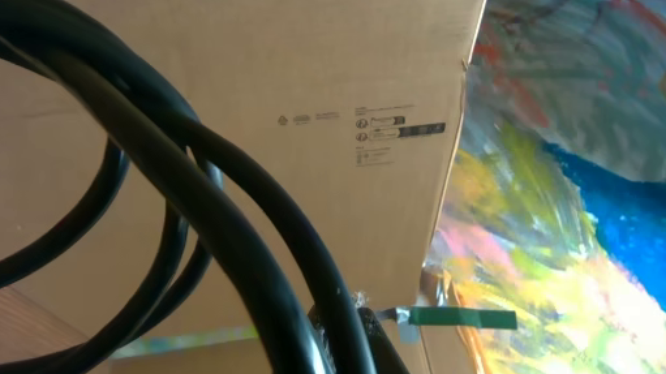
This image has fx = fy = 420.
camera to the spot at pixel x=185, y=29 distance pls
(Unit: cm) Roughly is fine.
Close to 43 centimeters.
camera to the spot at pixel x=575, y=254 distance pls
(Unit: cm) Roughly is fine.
Close to 110 centimeters.
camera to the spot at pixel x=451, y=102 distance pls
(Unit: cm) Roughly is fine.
Close to 54 centimeters.
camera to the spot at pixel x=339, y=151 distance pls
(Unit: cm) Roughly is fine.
Close to 59 centimeters.
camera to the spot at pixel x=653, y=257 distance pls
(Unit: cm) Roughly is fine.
Close to 107 centimeters.
